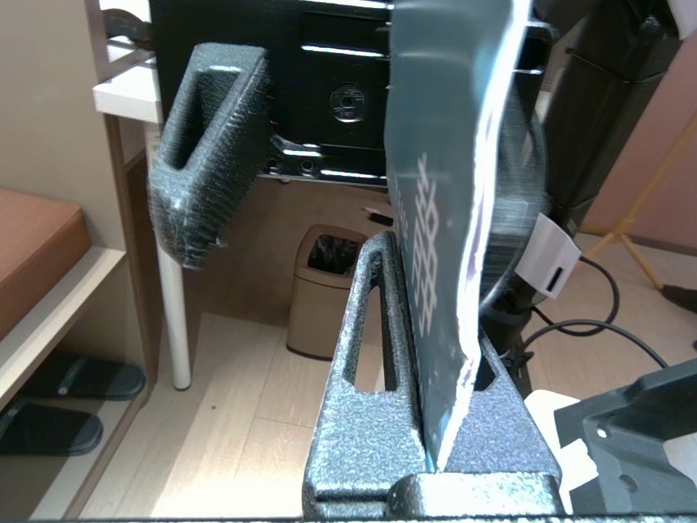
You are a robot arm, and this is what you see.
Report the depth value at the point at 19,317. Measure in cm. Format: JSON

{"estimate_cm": 68.1}

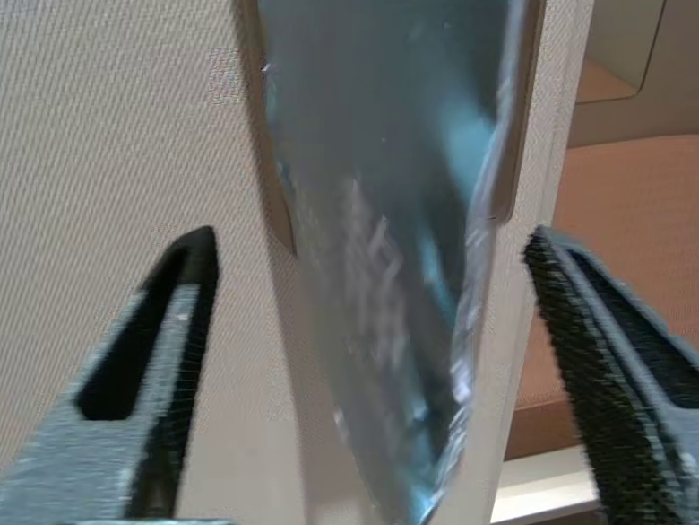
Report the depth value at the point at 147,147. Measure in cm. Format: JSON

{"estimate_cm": 15.9}

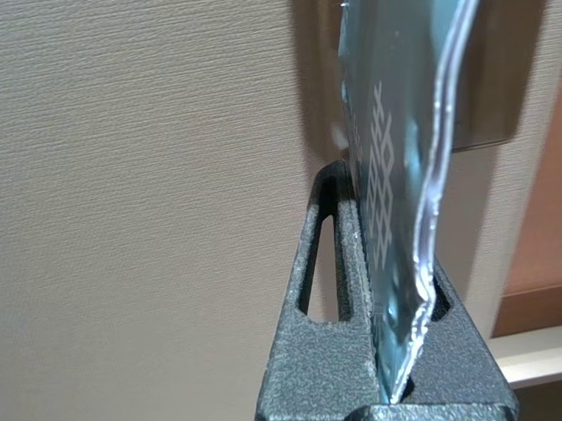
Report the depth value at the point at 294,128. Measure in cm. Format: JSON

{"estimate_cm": 17.4}

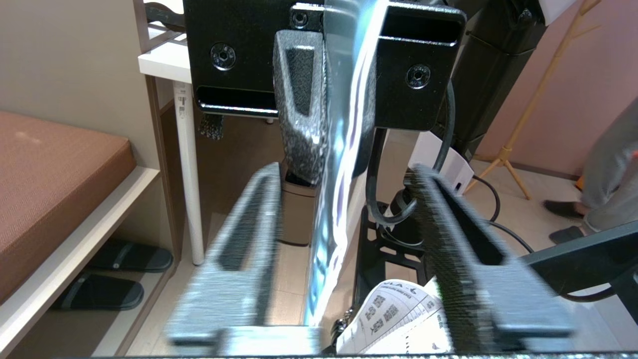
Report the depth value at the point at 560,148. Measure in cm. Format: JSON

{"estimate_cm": 202.6}

